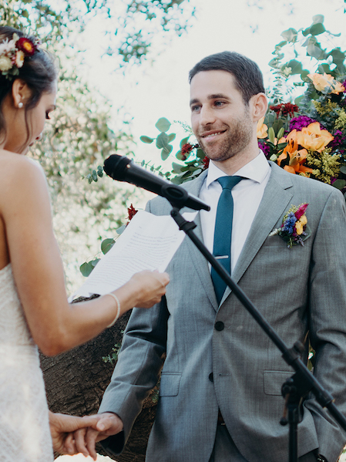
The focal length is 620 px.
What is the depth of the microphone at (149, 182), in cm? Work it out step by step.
Edges: (109, 156), (207, 210)
Real size across the view: about 27.7 cm
Size in pixels = sqrt((207 - 109)^2 + (210 - 156)^2) = 112 px
Distance = focal length * real size / size in pixels = 620 * 27.7 / 112 = 153.3 cm
